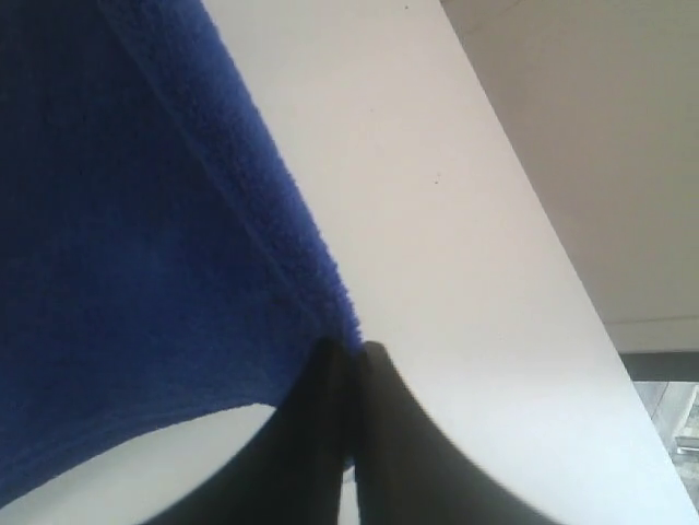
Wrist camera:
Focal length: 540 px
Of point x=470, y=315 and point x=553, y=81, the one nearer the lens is point x=470, y=315.
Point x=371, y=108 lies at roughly 0.329 m from the camera.
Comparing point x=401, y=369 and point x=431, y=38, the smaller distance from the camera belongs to point x=401, y=369.
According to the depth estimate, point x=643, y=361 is 0.876 m from the camera.
